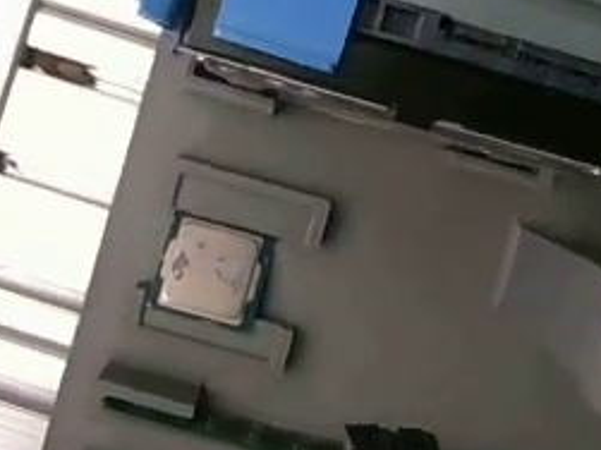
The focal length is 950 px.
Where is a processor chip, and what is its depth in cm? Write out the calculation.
Pixel: (211, 264)
Edges: (162, 259), (258, 283)
Span in the image = √((258 - 162)² + (283 - 259)²) = 99 px
Real span ≈ 3.4 cm
Distance from the camera = focal length · real span / span in the image = 950 · 3.4 / 99 = 32.6 cm
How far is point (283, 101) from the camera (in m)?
0.339
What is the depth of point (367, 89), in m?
0.193
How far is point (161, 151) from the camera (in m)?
0.340
